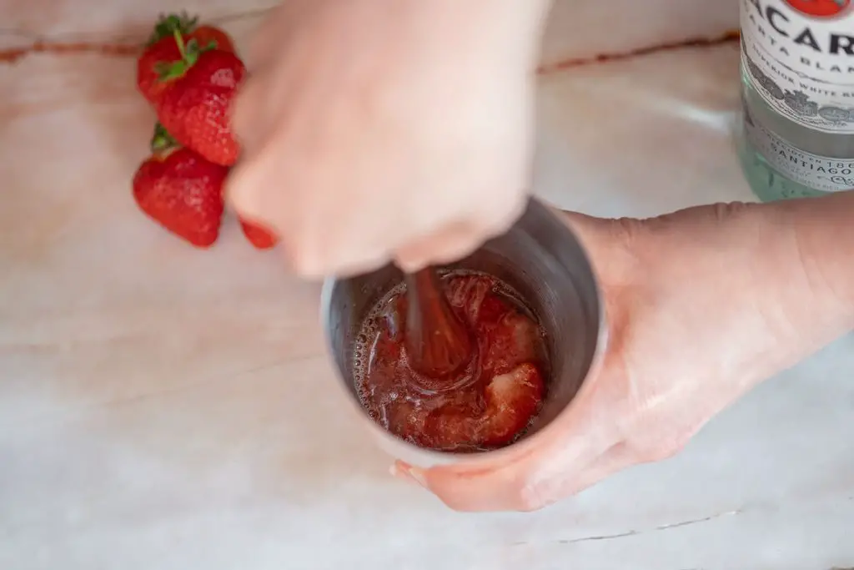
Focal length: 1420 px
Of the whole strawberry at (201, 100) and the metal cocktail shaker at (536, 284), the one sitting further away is the whole strawberry.
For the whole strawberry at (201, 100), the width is 3 centimetres.
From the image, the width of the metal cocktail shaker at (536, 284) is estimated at 8 centimetres.
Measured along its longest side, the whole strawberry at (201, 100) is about 5 centimetres.
